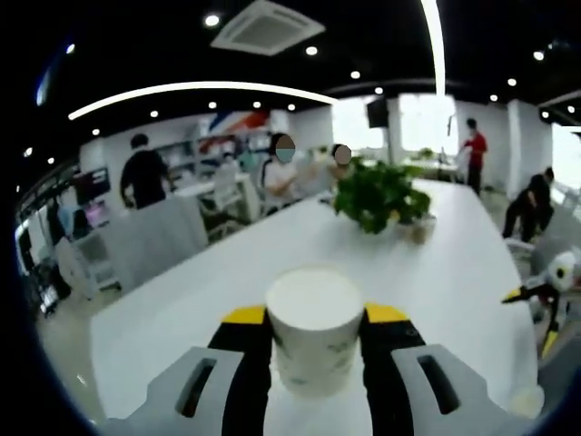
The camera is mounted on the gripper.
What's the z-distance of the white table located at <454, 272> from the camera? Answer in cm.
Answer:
46.5cm
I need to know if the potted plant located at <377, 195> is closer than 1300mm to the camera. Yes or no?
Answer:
yes
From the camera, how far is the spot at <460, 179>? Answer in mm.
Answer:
2796mm
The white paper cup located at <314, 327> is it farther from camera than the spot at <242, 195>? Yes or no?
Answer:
no
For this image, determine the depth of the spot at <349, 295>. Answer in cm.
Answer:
9.2cm
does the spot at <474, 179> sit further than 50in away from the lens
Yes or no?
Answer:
yes
